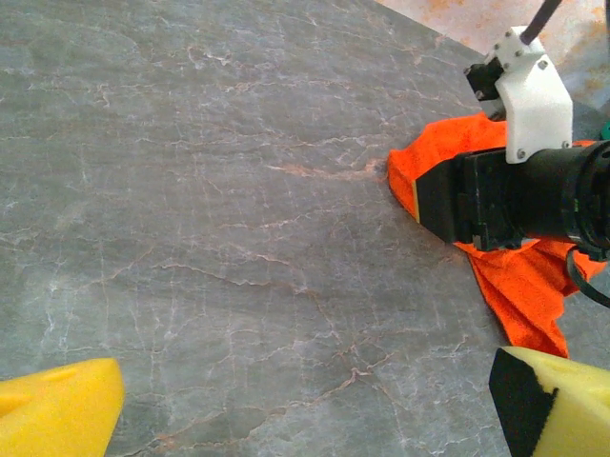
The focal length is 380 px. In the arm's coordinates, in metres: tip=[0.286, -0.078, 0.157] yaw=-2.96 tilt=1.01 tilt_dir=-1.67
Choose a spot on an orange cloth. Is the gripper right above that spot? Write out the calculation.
Orange cloth: at (524, 283)
Spot straight below the gripper: (205, 404)
Offset right in the picture ≈ 0.263 m
Offset up in the picture ≈ 0.101 m
Picture right, in the arm's axes = (cos(yaw), sin(yaw)) = (cos(-2.96), sin(-2.96)) = (-0.984, -0.181)
Picture up, in the arm's axes = (-sin(yaw), cos(yaw)) = (0.181, -0.984)
Move = offset right × picture right + offset up × picture up = 0.263 × (-0.984, -0.181) + 0.101 × (0.181, -0.984) = (-0.241, -0.147) m
New position = tip + move = (0.286, -0.078) + (-0.241, -0.147) = (0.045, -0.225) m
Length of the move = √((-0.241)² + (-0.147)²) = 0.282 m
Lined up (within 0.02 m)? 0.282 ≥ 0.02, so no
